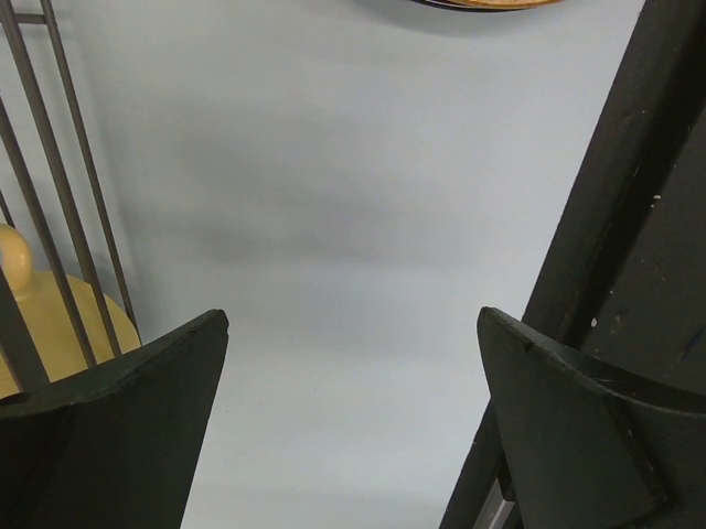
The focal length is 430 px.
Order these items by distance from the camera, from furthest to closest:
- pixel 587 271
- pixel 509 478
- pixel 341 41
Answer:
1. pixel 509 478
2. pixel 587 271
3. pixel 341 41

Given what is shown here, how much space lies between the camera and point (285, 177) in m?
0.20

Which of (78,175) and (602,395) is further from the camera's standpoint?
(78,175)

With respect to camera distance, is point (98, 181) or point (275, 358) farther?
point (275, 358)

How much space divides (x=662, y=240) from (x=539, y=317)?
0.241ft

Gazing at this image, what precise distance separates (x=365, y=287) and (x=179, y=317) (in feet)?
0.37

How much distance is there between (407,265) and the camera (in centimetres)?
23.1

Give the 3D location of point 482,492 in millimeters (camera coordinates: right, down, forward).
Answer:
(97, 177, 328)

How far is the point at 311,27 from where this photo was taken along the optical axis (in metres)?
0.17

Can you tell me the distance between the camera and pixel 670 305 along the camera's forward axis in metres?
0.23

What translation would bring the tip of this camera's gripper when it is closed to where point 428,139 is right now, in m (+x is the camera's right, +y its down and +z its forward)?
(0.034, -0.075, 0.046)

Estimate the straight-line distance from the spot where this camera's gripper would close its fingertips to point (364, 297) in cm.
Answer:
9.3

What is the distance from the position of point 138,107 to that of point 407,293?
0.16 meters

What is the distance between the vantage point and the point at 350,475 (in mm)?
322

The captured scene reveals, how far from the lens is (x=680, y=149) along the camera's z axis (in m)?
0.20

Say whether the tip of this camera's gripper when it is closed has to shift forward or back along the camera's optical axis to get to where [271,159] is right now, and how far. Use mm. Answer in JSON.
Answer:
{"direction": "forward", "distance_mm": 51}

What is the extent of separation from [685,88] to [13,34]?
0.29m

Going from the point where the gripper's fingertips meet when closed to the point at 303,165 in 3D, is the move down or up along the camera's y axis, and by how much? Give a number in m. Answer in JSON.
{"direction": "up", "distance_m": 0.065}

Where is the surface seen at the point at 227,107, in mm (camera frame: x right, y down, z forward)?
(-57, -70, 189)

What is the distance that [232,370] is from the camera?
0.27 m

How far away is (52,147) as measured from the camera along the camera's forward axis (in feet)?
0.65

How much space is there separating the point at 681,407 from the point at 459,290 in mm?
176

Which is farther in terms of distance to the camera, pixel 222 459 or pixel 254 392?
pixel 222 459

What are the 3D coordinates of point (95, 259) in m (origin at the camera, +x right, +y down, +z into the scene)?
(-0.145, -0.003, 0.235)

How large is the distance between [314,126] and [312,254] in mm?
68

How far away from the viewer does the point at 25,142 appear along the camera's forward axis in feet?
0.66

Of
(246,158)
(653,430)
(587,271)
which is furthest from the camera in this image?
(587,271)
